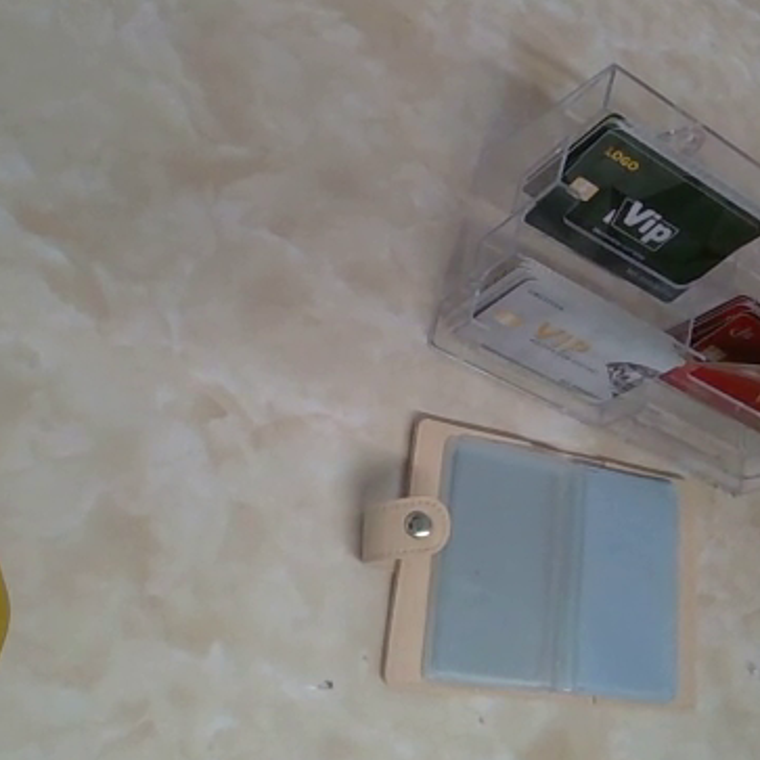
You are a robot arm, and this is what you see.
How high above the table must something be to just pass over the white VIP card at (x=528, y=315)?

5 cm.

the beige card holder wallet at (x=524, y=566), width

10 cm.

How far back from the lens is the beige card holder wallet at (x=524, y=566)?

35 cm.

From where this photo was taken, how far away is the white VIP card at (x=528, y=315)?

35 cm.

